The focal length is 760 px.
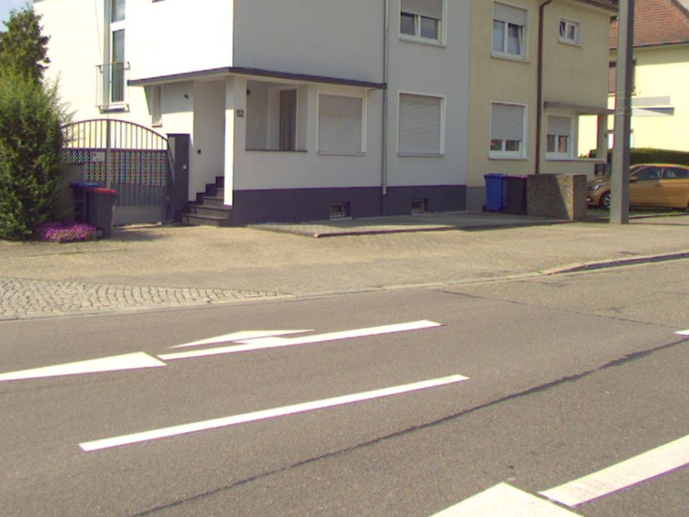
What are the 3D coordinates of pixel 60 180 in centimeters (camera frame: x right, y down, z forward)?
(-496, -129, 1274)

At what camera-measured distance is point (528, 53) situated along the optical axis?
80.7 feet

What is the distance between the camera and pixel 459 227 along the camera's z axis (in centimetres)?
1729

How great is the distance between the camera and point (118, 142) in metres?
18.8

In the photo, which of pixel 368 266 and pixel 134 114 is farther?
pixel 134 114

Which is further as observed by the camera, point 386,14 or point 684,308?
point 386,14

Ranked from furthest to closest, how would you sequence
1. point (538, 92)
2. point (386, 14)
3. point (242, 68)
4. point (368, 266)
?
point (538, 92) > point (386, 14) > point (242, 68) > point (368, 266)

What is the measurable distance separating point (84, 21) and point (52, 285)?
43.2 feet

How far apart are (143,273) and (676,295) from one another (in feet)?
21.7

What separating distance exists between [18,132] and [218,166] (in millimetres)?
5694

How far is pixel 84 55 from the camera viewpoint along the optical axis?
19.8m

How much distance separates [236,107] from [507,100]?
10.5 m

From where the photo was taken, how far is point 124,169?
52.4 feet

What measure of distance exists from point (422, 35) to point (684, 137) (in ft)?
63.4

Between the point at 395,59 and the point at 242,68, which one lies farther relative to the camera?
the point at 395,59

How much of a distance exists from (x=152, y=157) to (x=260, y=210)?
2.69 meters

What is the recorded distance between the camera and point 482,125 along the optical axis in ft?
73.8

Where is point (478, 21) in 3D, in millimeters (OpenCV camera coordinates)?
(3773, -6492, 21951)

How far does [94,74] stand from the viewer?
19477mm

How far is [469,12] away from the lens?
21520 mm

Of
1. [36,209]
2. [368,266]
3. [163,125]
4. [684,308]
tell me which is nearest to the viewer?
[684,308]

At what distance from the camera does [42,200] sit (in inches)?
488

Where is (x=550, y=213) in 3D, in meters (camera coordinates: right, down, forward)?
(5.24, -1.19, 20.81)
